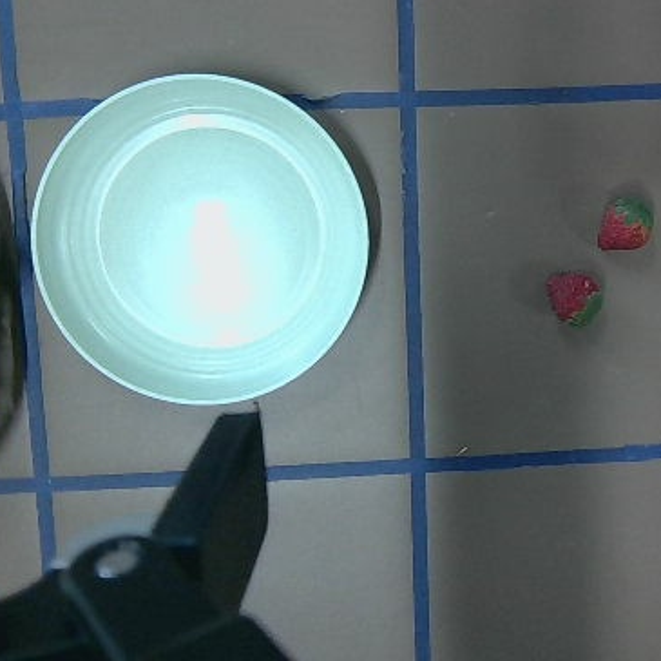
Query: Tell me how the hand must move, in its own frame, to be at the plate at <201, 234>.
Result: Move the gripper 6.9 inches to the left, 1.7 inches down and 13.9 inches forward.
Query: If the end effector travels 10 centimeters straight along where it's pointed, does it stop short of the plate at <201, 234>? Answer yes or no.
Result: yes
